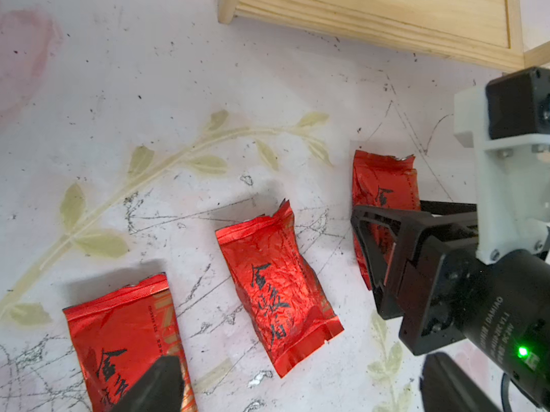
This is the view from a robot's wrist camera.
The straight-line distance between the gripper tips and the red packet at (276, 282) is 4.9 in.
Ignoring sideways offset, the red tea bag at (385, 178) is ahead of the fingertips along the gripper's pointing direction by 6.9 in.
